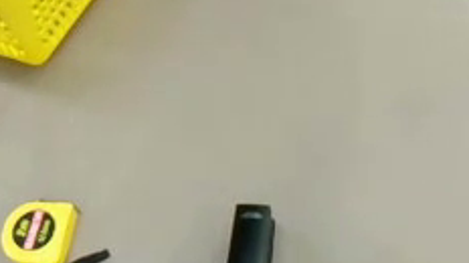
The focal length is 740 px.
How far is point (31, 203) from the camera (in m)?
0.628
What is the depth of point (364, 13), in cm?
69.6
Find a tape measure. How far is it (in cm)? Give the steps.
Pixel: (39, 229)
Edges: (11, 259), (76, 226)
Apparent size = sqrt((76 - 11)^2 + (259 - 226)^2) = 73 px
Real size: about 6.1 cm
Distance from the camera = focal length * real size / apparent size = 740 * 6.1 / 73 = 61.8 cm
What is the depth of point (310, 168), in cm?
61.8
